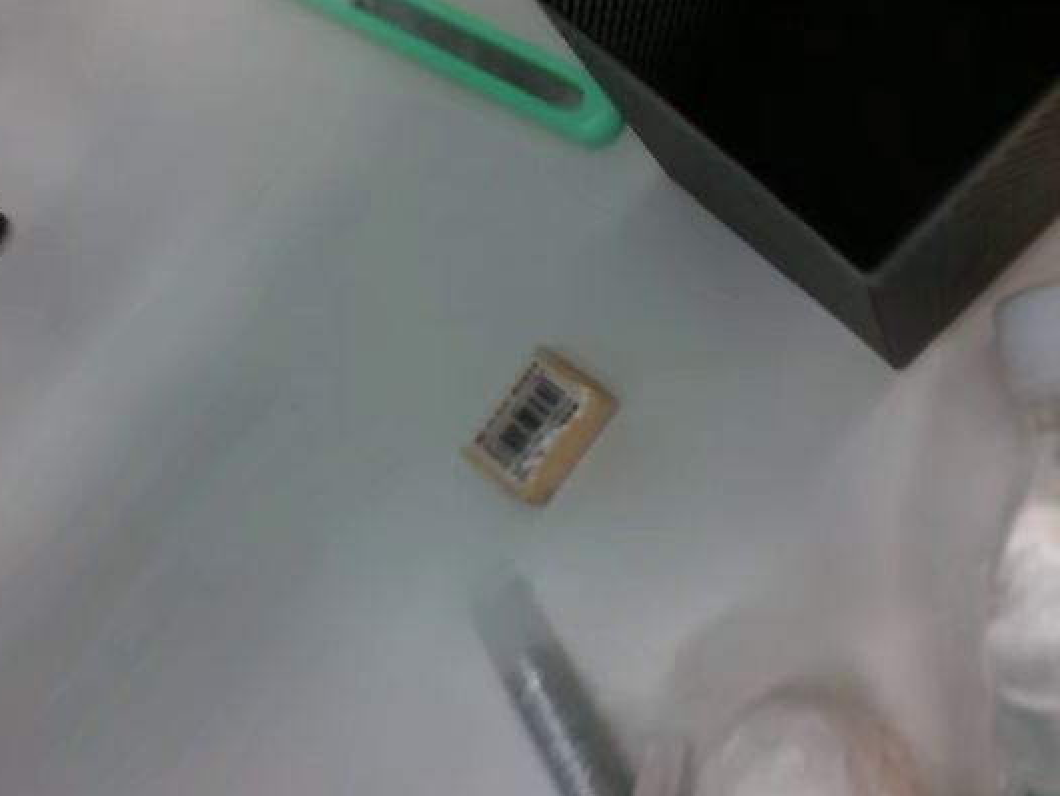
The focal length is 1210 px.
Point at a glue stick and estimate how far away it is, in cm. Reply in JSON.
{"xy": [560, 724], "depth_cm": 27.8}
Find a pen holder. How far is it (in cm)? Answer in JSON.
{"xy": [820, 65], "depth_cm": 27.2}
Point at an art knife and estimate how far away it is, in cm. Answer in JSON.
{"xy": [429, 33], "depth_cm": 31.6}
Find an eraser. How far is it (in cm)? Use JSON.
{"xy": [540, 428], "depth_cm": 28.0}
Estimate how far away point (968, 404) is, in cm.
25.7
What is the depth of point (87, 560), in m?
0.34
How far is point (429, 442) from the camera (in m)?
0.30
